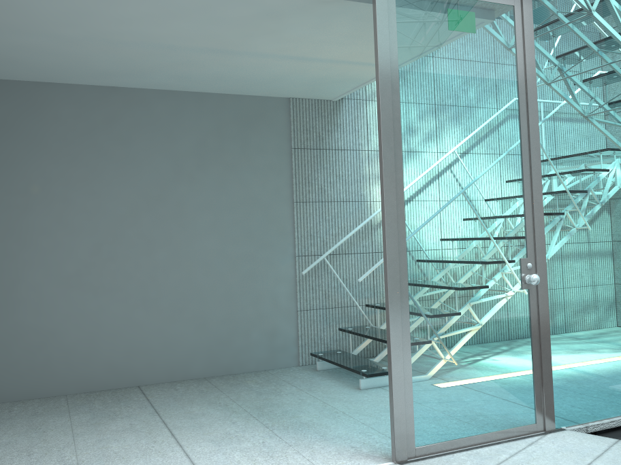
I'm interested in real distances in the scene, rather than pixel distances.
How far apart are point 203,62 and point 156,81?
530 mm

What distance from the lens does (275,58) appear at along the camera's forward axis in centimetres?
351

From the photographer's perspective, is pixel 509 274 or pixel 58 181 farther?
pixel 58 181

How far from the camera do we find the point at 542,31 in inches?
114

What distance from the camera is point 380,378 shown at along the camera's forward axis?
377cm

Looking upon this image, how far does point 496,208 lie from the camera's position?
9.06 ft

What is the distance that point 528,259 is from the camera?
283cm

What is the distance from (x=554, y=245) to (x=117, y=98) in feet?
9.38

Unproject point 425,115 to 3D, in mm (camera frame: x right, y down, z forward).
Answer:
(502, -508, 2619)

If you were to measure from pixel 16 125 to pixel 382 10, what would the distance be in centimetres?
248

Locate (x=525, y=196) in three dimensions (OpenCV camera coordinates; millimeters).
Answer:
(1001, -167, 2830)

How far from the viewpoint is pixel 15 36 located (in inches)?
117

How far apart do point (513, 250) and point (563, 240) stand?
0.31m

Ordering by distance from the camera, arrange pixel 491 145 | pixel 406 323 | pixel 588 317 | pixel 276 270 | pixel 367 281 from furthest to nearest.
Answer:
pixel 367 281
pixel 276 270
pixel 588 317
pixel 491 145
pixel 406 323

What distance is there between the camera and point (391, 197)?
252cm

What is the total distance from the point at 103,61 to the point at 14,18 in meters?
0.72

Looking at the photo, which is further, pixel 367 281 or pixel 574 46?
pixel 367 281

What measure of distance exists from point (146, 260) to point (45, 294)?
65 centimetres

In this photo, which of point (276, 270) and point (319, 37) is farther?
point (276, 270)

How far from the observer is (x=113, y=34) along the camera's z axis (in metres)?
3.00

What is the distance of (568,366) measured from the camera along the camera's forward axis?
290 cm

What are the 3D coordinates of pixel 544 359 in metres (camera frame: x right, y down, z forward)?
(1.08, 0.59, 2.84)

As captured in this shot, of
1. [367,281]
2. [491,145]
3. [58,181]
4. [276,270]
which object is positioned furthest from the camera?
[367,281]
